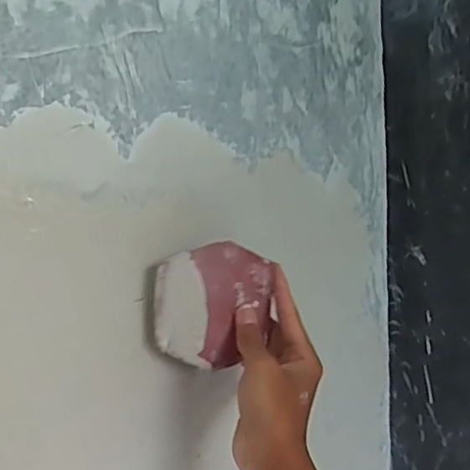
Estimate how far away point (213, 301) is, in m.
0.443
